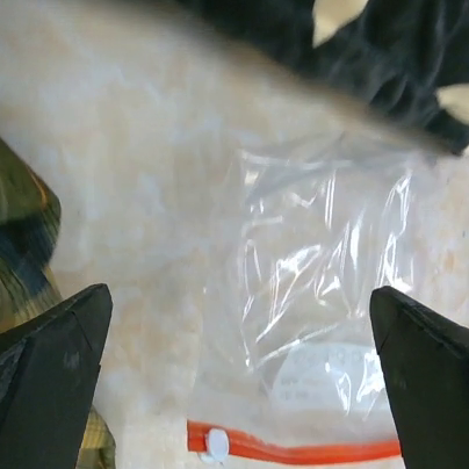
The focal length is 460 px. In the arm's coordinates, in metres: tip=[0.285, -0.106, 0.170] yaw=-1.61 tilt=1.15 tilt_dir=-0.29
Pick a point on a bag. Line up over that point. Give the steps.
Bag: pixel (310, 228)
Spot straight below the gripper: (122, 317)
Offset right in the image ≈ 0.147 m
Offset up in the image ≈ 0.075 m
Image right, in the arm's axes = (cos(yaw), sin(yaw)) = (cos(-1.61), sin(-1.61)) = (-0.039, -0.999)
Image up, in the arm's axes = (-sin(yaw), cos(yaw)) = (0.999, -0.039)
Move = offset right × image right + offset up × image up = 0.147 × (-0.039, -0.999) + 0.075 × (0.999, -0.039) = (0.069, -0.150) m
Goal = tip + move = (0.285, -0.106) + (0.069, -0.150) = (0.354, -0.256) m
Distance to move = √(0.069² + (-0.150)²) = 0.165 m
Lined up already (within 0.02 m)? 0.165 ≥ 0.02, so no
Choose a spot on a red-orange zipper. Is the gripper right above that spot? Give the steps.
Red-orange zipper: pixel (244, 445)
Spot straight below the gripper: (122, 317)
Offset right in the image ≈ 0.050 m
Offset up in the image ≈ -0.066 m
Image right, in the arm's axes = (cos(yaw), sin(yaw)) = (cos(-1.61), sin(-1.61)) = (-0.039, -0.999)
Image up, in the arm's axes = (-sin(yaw), cos(yaw)) = (0.999, -0.039)
Move = offset right × image right + offset up × image up = 0.050 × (-0.039, -0.999) + (-0.066) × (0.999, -0.039) = (-0.068, -0.047) m
Goal = tip + move = (0.285, -0.106) + (-0.068, -0.047) = (0.217, -0.153) m
Distance to move = √((-0.068)² + (-0.047)²) = 0.083 m
Lined up (within 0.02 m)? 0.083 ≥ 0.02, so no
